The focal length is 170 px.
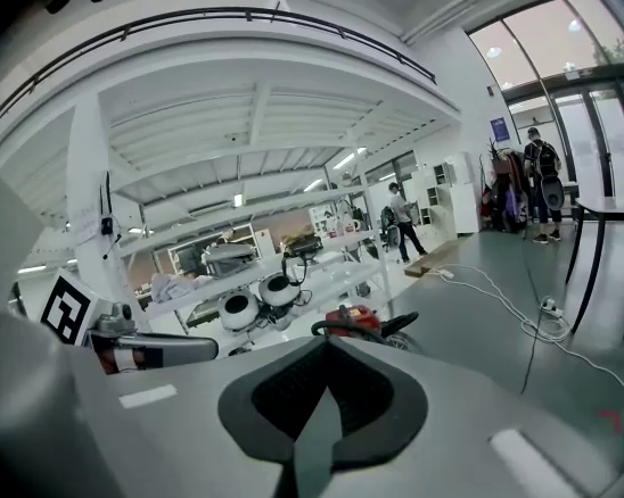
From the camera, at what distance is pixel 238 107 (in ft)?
5.556

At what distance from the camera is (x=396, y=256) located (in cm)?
376.0

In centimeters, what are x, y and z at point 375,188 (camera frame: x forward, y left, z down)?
(534.1, -210.0, -206.2)

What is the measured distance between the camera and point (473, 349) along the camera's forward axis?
69.2cm

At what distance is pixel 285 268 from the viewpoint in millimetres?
1169

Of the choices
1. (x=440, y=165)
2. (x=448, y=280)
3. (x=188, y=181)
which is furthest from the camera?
(x=440, y=165)

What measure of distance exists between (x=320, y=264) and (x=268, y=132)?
231.6cm

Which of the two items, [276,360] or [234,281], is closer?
[276,360]

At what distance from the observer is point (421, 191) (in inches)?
141.81

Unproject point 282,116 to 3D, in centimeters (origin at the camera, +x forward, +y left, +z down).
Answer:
(219.0, 46.7, -197.3)

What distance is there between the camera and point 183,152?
7.024 ft

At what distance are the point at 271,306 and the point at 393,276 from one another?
2.341 meters

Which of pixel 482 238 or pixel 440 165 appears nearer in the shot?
pixel 482 238

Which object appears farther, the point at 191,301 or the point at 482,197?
the point at 482,197

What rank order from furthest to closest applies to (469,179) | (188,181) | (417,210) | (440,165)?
(417,210) > (440,165) > (469,179) > (188,181)

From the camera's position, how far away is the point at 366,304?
1.889 m

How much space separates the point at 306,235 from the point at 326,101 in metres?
2.219

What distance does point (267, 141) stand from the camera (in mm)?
2660

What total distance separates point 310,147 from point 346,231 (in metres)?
0.801

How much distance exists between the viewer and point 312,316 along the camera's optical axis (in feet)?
6.831

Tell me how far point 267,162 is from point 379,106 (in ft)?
7.934

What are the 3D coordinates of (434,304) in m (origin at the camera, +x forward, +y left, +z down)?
(1.271, -1.081, 0.498)

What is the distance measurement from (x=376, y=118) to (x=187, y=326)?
4064mm
